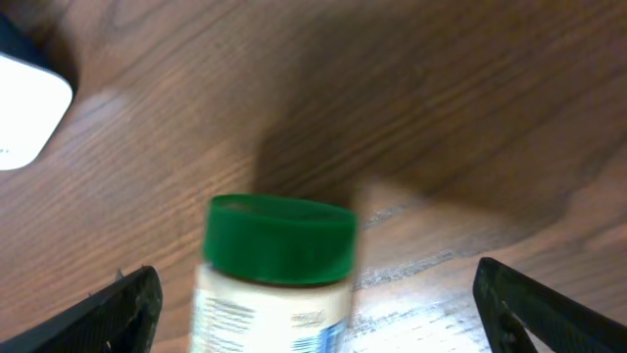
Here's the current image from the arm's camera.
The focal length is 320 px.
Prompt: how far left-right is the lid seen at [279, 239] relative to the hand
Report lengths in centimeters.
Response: In the left-right direction, the lid seen at [279, 239] is displaced from the claw by 1.1 centimeters left.

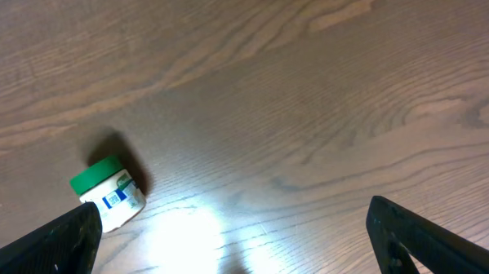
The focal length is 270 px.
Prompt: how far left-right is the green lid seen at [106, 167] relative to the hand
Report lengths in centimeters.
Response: In the left-right direction, the green lid seen at [106, 167] is displaced from the claw by 15.8 centimeters left.

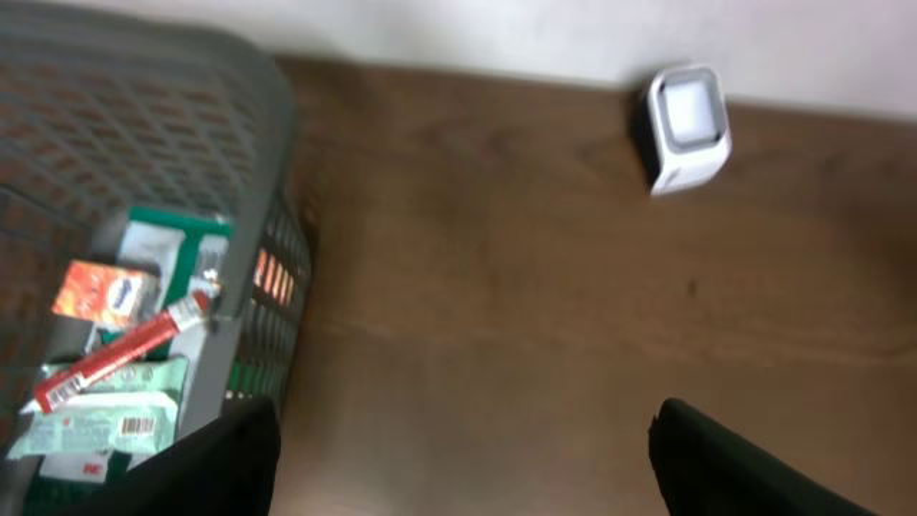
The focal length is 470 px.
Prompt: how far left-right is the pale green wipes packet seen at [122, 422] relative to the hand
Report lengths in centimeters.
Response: In the left-right direction, the pale green wipes packet seen at [122, 422] is displaced from the claw by 30.2 centimeters left.

